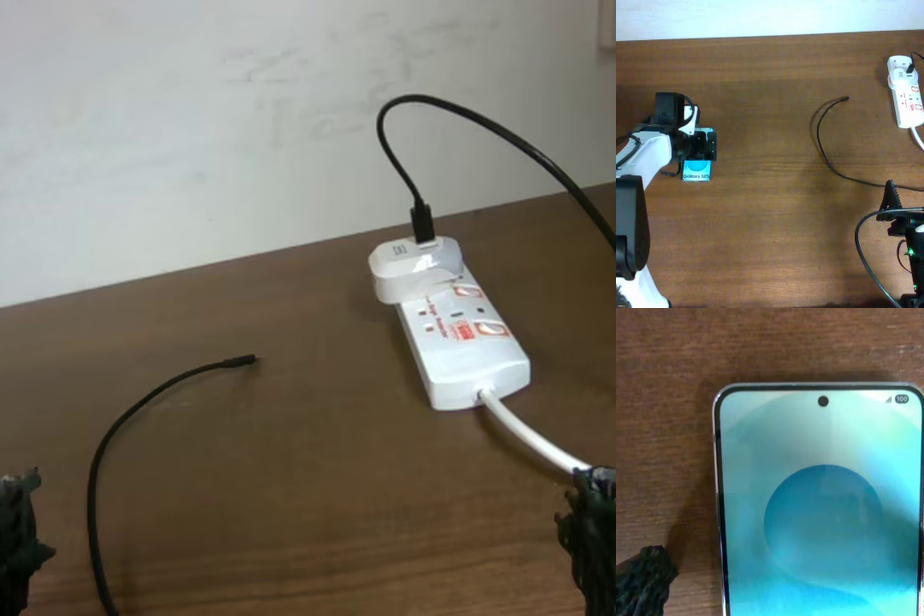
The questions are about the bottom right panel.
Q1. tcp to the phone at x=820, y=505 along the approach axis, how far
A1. 5 mm.

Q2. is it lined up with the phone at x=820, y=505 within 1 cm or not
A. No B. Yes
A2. A. No

